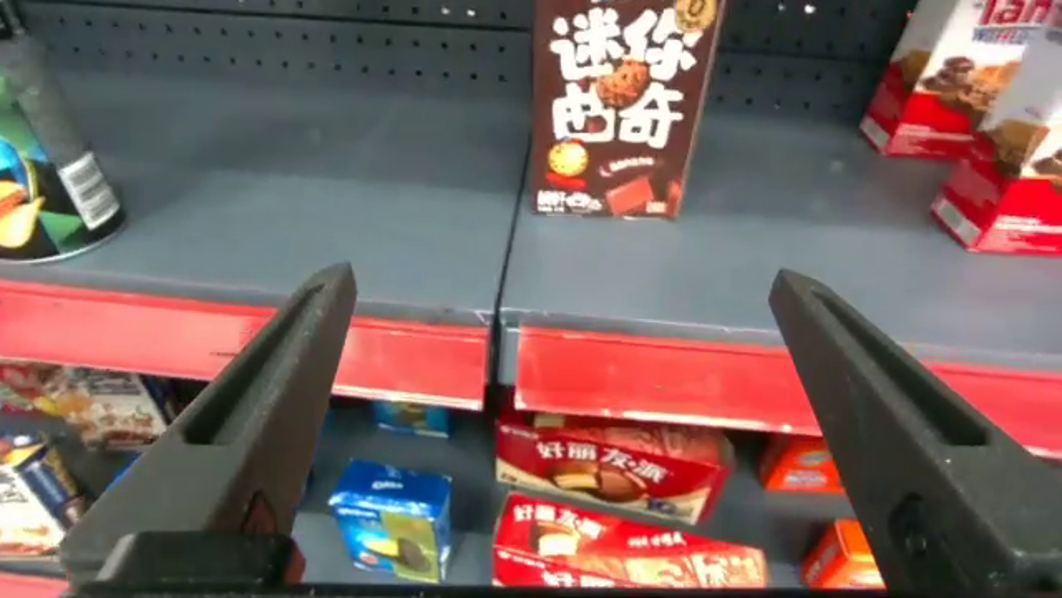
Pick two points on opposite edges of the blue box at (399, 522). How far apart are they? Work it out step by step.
Real size ≈ 11.1 cm
Edges: (332, 510), (449, 531)
Apparent size = √((449 − 332)² + (531 − 510)²) = 119 px
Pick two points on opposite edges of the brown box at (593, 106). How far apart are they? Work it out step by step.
Real size ≈ 9.6 cm
Edges: (535, 105), (701, 109)
Apparent size = √((701 − 535)² + (109 − 105)²) = 166 px
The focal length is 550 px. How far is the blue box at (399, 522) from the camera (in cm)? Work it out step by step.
Depth = focal length × real size / apparent size = 550 × 11.1 / 119 = 51.3 cm
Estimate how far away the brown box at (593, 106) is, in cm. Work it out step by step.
Depth = focal length × real size / apparent size = 550 × 9.6 / 166 = 31.8 cm
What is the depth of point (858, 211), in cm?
36.9
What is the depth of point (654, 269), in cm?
31.1
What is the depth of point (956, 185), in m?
0.346
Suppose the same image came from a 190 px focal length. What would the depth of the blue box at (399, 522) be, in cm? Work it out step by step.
Depth = focal length × real size / apparent size = 190 × 11.1 / 119 = 17.7 cm
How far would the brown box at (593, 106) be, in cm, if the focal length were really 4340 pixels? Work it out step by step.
Depth = focal length × real size / apparent size = 4340 × 9.6 / 166 = 251.0 cm
